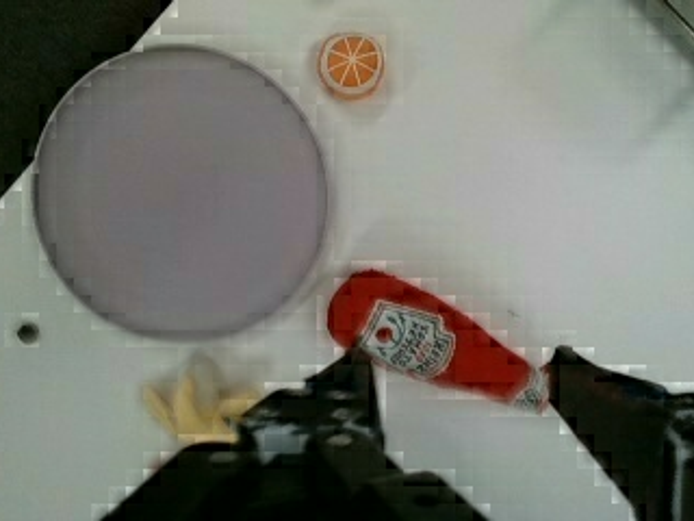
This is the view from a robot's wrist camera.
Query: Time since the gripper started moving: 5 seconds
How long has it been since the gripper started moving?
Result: It has been 5 seconds since the gripper started moving.
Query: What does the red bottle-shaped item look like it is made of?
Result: soft fabric or plush
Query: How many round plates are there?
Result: one
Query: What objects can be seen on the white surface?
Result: plate, orange slice toy, ketchup bottle, yellow item
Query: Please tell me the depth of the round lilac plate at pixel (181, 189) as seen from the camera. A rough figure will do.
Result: about 55 cm
